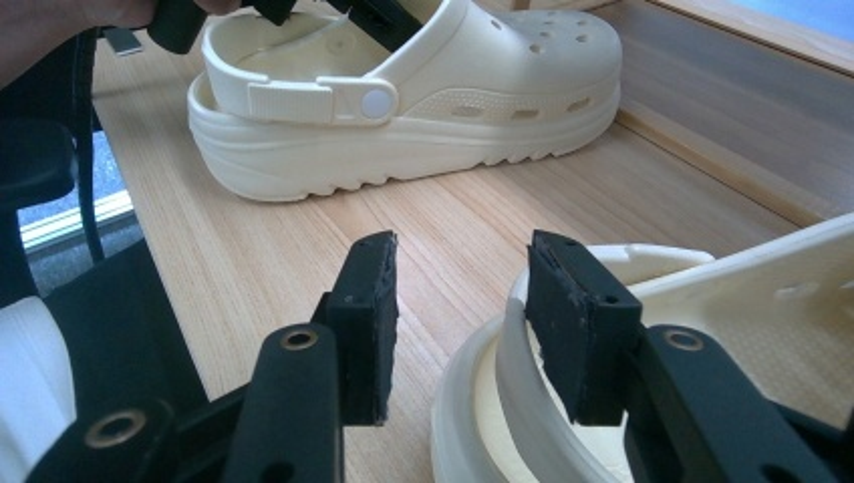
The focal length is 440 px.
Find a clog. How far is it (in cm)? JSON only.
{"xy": [327, 113], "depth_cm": 21.3}
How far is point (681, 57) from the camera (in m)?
0.37
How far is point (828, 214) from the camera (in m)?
0.24
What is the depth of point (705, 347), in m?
0.07
